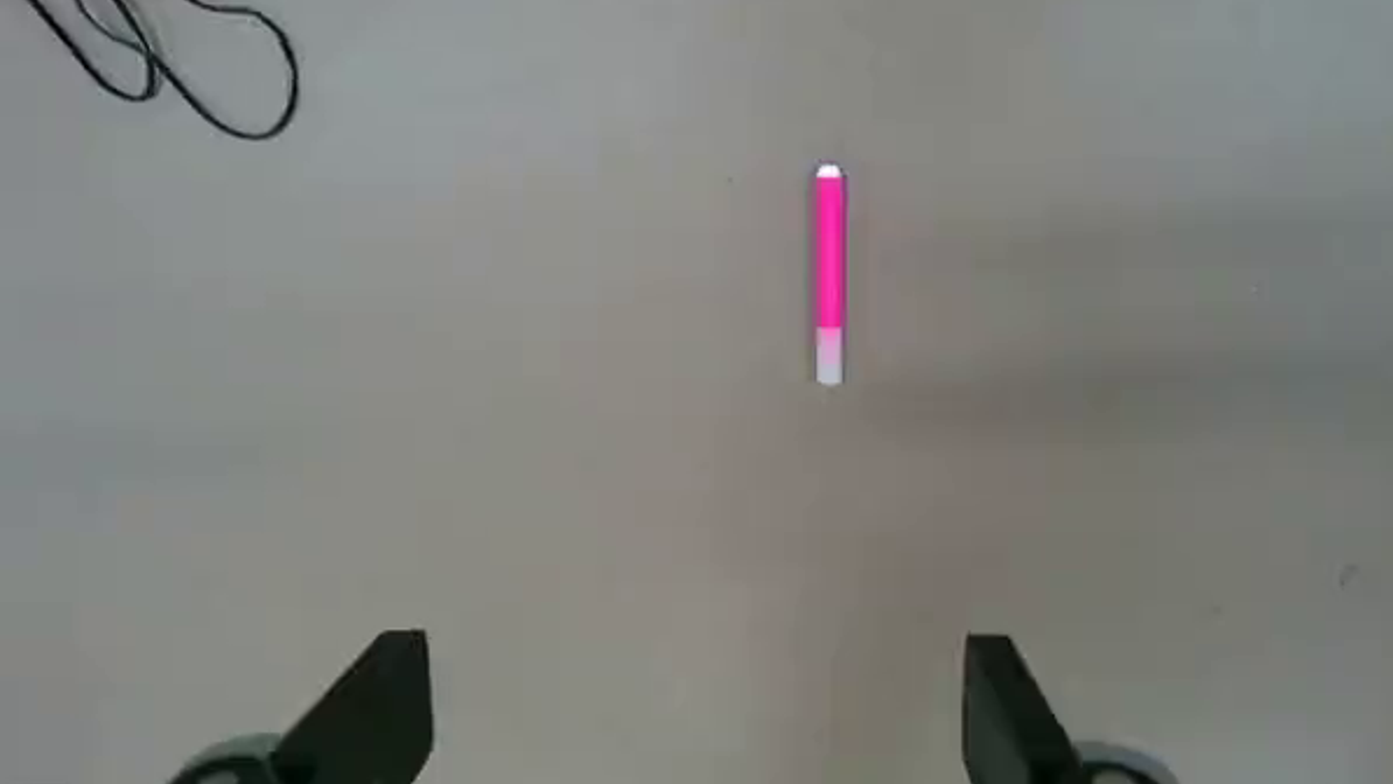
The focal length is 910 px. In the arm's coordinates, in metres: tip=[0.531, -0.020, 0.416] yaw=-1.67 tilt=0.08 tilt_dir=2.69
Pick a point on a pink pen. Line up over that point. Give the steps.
Pink pen: at (829, 276)
Spot straight below the gripper: (766, 301)
Gap right in the image ≈ 0.040 m
Gap up in the image ≈ 0.017 m
Image right, in the arm's axes = (cos(yaw), sin(yaw)) = (cos(-1.67), sin(-1.67)) = (-0.099, -0.995)
Image up, in the arm's axes = (-sin(yaw), cos(yaw)) = (0.995, -0.099)
Move = gap right × image right + gap up × image up = 0.040 × (-0.099, -0.995) + 0.017 × (0.995, -0.099) = (0.013, -0.041) m
New position = tip + move = (0.531, -0.020) + (0.013, -0.041) = (0.544, -0.061) m
Length of the move = √(0.013² + (-0.041)²) = 0.043 m
Lined up to begin with (within 0.02 m)? 0.043 ≥ 0.02, so no
